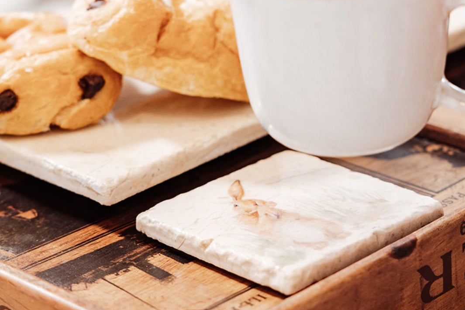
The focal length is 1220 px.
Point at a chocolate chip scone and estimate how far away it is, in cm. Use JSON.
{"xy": [159, 32], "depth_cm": 60.3}
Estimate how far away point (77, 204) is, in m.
0.585
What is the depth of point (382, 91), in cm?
46.9
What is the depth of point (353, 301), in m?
0.494
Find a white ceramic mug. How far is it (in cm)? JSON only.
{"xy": [347, 32], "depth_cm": 45.2}
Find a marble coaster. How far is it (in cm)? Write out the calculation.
Location: (287, 219)
Edges: (139, 229), (442, 209)
Span in pixels = √((442 − 139)² + (229 − 209)²) = 304 px
Actual span ≈ 13.3 cm
Depth = focal length × actual span ÷ span in pixels = 1220 × 13.3 ÷ 304 = 53.4 cm
